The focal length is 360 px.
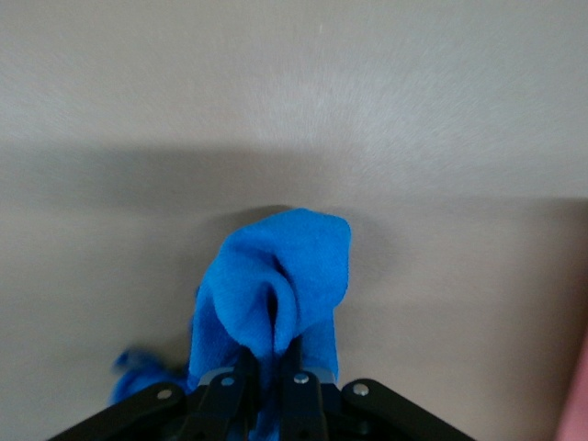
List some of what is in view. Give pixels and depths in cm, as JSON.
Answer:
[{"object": "blue fabric", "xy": [276, 294], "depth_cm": 13.3}]

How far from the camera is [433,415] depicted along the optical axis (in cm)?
9.7

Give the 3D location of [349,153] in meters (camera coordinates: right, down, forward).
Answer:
(0.026, -0.033, 0.171)

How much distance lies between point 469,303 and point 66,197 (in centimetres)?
21.3

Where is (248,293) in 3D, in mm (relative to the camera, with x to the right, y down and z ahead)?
(-17, 26, 130)

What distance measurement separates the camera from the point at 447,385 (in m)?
0.200

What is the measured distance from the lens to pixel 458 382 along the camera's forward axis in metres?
0.200

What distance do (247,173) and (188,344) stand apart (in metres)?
0.097

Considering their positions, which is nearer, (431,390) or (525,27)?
(525,27)

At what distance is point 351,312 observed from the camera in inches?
7.43

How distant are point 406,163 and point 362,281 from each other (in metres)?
0.064

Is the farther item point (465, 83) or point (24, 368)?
point (24, 368)

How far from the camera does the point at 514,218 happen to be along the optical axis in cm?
18.1

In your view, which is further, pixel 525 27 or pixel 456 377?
pixel 456 377

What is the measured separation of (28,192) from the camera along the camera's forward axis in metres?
0.170

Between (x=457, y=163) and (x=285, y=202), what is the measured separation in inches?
3.42

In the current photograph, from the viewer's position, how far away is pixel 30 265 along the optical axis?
0.177m

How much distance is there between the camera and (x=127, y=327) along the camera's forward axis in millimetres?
186
